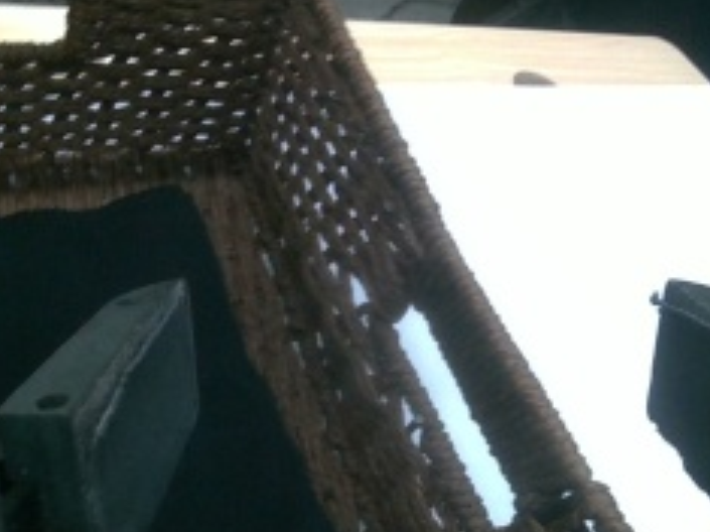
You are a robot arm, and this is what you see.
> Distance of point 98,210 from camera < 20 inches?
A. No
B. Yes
B
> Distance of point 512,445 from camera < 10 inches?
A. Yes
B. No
A
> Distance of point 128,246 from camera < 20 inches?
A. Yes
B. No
A
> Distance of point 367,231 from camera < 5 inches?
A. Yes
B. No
B
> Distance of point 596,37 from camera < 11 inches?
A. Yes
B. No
B
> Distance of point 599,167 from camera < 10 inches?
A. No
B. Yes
A
